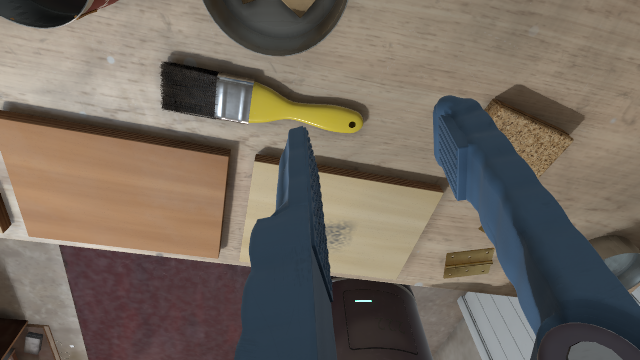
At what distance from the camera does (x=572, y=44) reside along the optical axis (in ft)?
1.239

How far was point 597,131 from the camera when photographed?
17.44 inches

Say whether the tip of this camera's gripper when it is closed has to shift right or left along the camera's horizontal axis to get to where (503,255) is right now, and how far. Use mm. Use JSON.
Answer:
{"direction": "right", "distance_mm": 70}

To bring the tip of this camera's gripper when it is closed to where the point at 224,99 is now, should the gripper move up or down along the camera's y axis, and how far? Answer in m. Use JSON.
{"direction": "up", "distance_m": 0.070}

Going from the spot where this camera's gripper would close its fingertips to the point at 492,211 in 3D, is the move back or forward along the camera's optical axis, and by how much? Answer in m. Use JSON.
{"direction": "back", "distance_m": 0.069}

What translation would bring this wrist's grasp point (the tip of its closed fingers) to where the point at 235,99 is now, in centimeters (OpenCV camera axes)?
(-8.7, -7.0, 17.4)

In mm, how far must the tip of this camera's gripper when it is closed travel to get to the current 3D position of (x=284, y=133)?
226

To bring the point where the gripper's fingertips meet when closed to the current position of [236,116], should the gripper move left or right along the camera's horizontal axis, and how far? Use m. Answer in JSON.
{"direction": "left", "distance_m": 0.089}

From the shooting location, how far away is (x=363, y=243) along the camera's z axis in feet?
1.684

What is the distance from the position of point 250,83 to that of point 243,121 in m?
0.045

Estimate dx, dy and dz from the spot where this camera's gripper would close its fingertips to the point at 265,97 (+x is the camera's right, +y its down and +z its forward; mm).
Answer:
(-55, -73, 177)

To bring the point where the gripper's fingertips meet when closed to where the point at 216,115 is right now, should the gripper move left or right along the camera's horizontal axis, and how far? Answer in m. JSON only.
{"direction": "left", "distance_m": 0.110}

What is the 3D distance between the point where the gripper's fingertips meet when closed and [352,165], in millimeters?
255

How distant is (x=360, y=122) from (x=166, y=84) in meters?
0.212

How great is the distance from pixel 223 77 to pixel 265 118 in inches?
2.43

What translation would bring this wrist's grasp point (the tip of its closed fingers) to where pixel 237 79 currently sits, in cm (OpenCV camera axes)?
(-8.3, -8.9, 16.5)

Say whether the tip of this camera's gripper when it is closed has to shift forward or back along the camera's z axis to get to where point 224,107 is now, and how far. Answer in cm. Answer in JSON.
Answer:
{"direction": "forward", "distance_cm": 17.9}

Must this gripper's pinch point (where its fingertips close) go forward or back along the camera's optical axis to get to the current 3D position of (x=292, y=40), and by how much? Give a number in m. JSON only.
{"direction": "forward", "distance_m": 0.141}

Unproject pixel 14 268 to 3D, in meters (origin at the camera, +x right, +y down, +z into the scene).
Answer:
(-1.539, 0.446, 1.774)

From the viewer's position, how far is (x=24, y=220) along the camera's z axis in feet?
1.499
